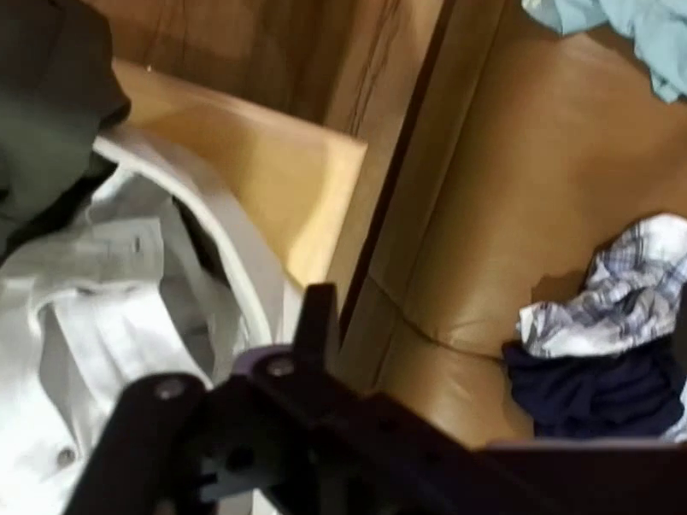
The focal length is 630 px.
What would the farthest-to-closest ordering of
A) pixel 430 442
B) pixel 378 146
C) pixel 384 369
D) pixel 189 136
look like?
pixel 378 146 → pixel 384 369 → pixel 189 136 → pixel 430 442

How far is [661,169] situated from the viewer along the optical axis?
0.797 meters

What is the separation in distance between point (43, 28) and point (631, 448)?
37.9cm

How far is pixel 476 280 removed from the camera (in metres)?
0.784

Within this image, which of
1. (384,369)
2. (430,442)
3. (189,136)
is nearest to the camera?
(430,442)

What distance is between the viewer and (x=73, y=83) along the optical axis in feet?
1.158

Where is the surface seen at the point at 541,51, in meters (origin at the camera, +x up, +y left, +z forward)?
(0.256, -0.245, 0.756)

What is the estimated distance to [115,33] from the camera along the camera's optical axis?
1.042 m

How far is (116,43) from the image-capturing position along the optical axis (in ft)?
3.434

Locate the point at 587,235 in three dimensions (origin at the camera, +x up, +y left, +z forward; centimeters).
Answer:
(2.9, -31.6, 78.9)

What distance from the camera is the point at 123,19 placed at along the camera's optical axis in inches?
40.99

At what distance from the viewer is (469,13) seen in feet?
3.224

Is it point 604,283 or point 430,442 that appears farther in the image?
point 604,283

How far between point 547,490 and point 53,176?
1.123ft

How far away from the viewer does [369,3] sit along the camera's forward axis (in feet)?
3.741

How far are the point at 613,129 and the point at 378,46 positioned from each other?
53.0 cm

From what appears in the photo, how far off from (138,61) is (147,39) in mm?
38

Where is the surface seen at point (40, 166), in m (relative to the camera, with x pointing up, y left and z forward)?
(0.050, 0.165, 0.357)

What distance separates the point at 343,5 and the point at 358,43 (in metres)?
0.071

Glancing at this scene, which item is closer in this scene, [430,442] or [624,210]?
[430,442]

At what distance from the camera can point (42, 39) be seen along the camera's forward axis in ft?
1.186

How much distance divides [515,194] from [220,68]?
0.593m

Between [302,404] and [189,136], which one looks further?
[189,136]
